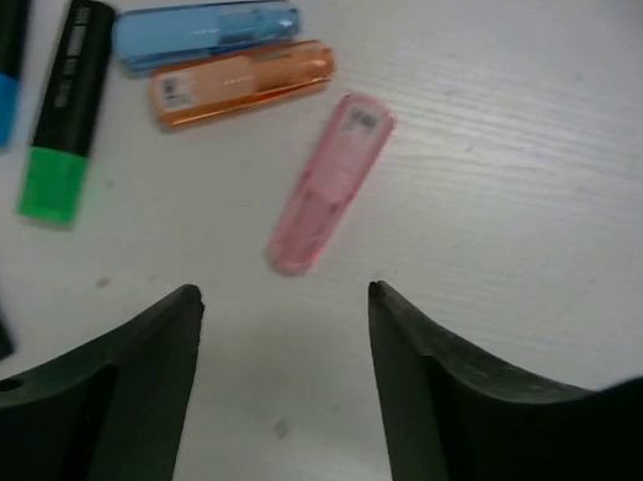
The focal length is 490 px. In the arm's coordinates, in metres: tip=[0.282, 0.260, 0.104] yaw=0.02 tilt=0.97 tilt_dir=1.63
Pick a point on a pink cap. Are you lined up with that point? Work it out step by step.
Pink cap: pixel (361, 126)
Spot straight below the gripper: (303, 288)
Offset right in the picture ≈ 0.027 m
Offset up in the picture ≈ 0.070 m
Picture right, in the arm's axes = (cos(yaw), sin(yaw)) = (cos(0.02), sin(0.02)) = (1.000, 0.020)
Picture up, in the arm's axes = (-sin(yaw), cos(yaw)) = (-0.020, 1.000)
Move = offset right × picture right + offset up × picture up = 0.027 × (1.000, 0.020) + 0.070 × (-0.020, 1.000) = (0.026, 0.071) m
Goal = tip + move = (0.282, 0.260) + (0.026, 0.071) = (0.308, 0.331) m
Distance to move = √(0.026² + 0.071²) = 0.076 m
Lined up (within 0.02 m)? 0.076 ≥ 0.02, so no
